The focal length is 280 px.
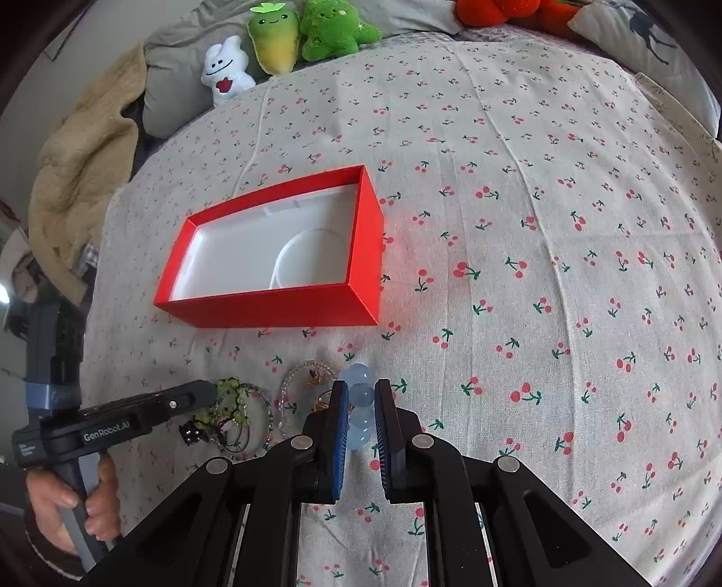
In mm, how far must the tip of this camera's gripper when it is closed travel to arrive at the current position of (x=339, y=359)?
52

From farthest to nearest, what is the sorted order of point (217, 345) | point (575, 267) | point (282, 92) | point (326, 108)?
point (282, 92) → point (326, 108) → point (217, 345) → point (575, 267)

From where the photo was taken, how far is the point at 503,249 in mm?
167

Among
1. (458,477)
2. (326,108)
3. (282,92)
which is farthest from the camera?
(282,92)

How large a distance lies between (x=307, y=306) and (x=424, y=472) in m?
0.11

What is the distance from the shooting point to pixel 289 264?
17.9cm

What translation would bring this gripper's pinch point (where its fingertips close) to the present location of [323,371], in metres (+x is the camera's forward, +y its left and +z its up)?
(0.049, 0.026, 0.001)

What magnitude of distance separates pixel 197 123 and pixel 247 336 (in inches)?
18.14

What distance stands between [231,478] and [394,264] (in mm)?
165

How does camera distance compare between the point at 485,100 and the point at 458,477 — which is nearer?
the point at 458,477

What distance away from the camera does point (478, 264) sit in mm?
169

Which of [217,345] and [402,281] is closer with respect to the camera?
[402,281]

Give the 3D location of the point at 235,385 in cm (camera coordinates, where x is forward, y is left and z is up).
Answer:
(19.4, 9.8, -5.2)

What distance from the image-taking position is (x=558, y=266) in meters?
0.15

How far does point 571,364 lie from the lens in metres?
0.13

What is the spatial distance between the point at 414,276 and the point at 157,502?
315 mm

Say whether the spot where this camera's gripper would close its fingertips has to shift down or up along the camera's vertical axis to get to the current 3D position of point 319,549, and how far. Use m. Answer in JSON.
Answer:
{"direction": "down", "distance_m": 0.106}

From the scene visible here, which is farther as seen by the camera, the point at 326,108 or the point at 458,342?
the point at 326,108

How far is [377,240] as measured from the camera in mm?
185

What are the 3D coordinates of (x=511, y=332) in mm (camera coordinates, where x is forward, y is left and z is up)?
(148, -88, -9)

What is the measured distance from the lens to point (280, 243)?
0.19 meters

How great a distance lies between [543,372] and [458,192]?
147 mm

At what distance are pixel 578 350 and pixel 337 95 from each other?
0.37 m

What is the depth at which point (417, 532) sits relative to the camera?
11.7cm

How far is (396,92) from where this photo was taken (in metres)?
0.26

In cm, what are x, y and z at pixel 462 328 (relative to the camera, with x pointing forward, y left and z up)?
(15.8, -5.9, -0.6)

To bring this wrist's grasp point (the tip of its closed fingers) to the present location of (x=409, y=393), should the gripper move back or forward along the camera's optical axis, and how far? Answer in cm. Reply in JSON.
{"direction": "forward", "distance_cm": 2.5}
